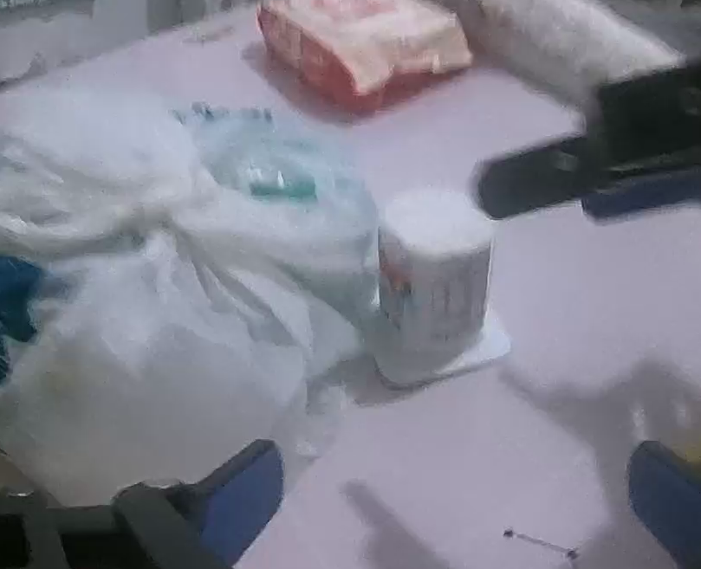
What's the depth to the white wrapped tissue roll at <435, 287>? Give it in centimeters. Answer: 26.5 centimeters
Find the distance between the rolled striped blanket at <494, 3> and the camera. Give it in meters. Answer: 0.468 meters
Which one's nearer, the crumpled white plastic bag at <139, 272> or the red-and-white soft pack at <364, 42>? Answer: The crumpled white plastic bag
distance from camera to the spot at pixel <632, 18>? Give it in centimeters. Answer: 46.8 centimeters
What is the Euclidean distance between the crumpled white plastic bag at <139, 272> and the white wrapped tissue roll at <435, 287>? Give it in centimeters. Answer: 11.8 centimeters
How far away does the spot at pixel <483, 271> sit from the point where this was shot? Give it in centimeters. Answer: 26.7 centimeters
